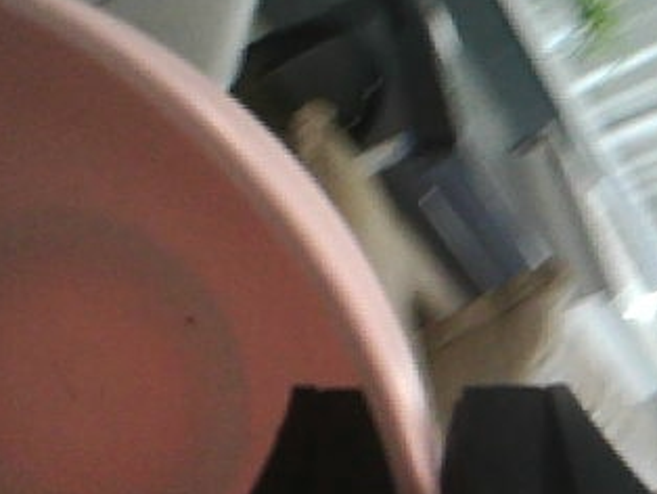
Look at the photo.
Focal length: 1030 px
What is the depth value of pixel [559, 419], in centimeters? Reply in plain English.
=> The distance between the lens and pixel [559, 419] is 10.3 centimeters.
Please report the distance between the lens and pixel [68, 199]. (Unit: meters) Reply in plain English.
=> In camera coordinates, pixel [68, 199] has a depth of 0.148 meters.
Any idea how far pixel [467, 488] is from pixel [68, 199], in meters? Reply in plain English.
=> The estimated distance from pixel [68, 199] to pixel [467, 488] is 0.077 meters.
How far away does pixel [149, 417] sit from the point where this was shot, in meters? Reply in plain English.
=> From the viewpoint of this photo, pixel [149, 417] is 0.157 meters away.
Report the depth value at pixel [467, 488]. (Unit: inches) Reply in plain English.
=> Pixel [467, 488] sits 3.8 inches from the camera.
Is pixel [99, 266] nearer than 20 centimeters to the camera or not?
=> Yes.
